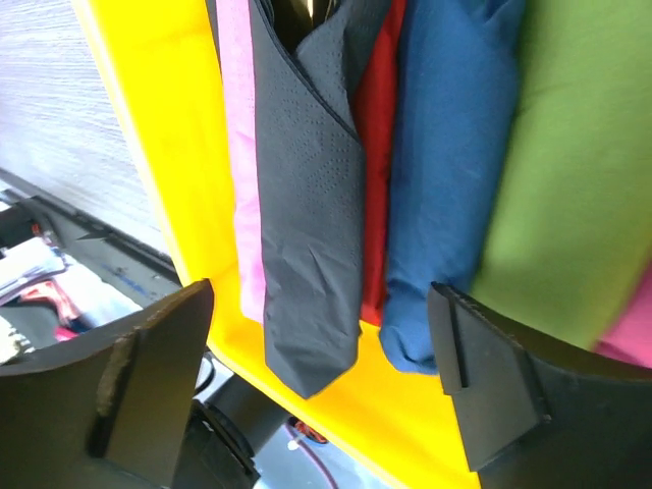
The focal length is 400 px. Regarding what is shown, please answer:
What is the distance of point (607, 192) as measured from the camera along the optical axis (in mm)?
100

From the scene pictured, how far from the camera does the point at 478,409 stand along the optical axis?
0.106 metres

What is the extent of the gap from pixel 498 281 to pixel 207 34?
0.153m

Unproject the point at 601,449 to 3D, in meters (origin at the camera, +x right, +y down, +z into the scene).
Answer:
(0.042, 0.032, 0.061)

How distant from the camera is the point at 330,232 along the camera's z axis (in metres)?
0.149

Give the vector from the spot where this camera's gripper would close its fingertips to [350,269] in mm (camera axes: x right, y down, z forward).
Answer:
(12, -8, 7)

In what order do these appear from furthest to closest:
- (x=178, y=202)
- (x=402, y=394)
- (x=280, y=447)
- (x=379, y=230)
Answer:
(x=280, y=447) → (x=402, y=394) → (x=178, y=202) → (x=379, y=230)

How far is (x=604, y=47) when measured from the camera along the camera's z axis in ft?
0.281

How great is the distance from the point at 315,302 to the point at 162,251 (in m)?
0.282

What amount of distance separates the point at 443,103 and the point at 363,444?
0.169m

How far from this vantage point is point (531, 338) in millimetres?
91

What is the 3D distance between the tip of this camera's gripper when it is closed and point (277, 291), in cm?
4.0

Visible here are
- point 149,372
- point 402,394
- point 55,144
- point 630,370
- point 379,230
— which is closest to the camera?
point 630,370

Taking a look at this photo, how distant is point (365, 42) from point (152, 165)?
11.0 cm

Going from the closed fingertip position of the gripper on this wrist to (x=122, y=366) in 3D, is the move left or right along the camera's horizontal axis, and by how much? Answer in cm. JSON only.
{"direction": "left", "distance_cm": 4.1}

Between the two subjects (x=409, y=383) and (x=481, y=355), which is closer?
(x=481, y=355)

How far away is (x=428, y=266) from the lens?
149 millimetres

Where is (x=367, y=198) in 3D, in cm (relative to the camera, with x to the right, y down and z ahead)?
(1.5, -1.8, 15.4)

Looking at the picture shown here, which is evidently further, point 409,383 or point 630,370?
point 409,383

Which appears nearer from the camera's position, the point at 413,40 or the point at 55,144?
the point at 413,40

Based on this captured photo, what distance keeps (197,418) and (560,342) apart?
0.274 metres

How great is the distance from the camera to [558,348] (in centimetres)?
8.5

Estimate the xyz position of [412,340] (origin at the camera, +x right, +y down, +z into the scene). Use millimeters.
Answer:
(37, 42, 173)

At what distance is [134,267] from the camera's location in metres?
0.485

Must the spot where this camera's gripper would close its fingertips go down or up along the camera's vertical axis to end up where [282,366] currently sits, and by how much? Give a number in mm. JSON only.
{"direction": "down", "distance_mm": 43}

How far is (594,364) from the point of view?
0.075m

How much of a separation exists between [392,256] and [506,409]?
8.2 cm
